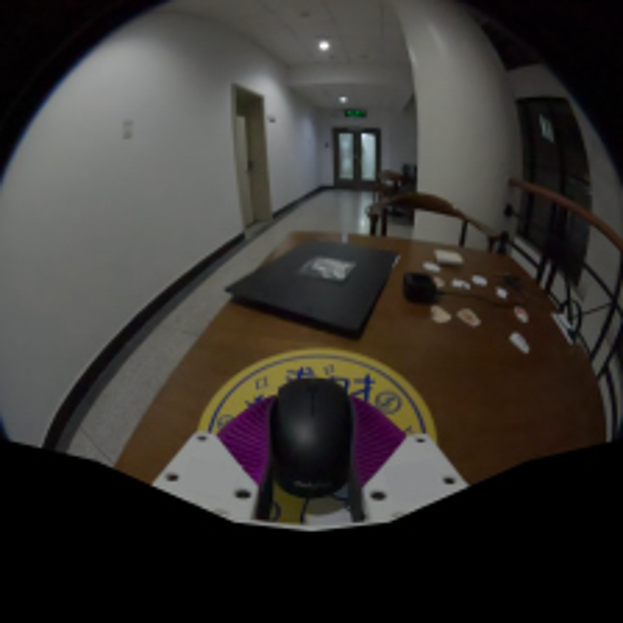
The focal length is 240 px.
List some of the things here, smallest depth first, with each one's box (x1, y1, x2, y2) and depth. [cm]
- round yellow mouse pad: [200, 350, 437, 523], 24.2 cm
- small white paper piece: [456, 309, 481, 328], 33.3 cm
- small white paper piece: [431, 306, 451, 323], 34.2 cm
- black power adapter: [403, 273, 439, 303], 35.5 cm
- black laptop: [225, 242, 398, 337], 38.6 cm
- clear plastic packet: [300, 256, 356, 281], 44.9 cm
- small white paper piece: [434, 250, 464, 264], 48.4 cm
- wooden chair: [367, 192, 501, 253], 112.4 cm

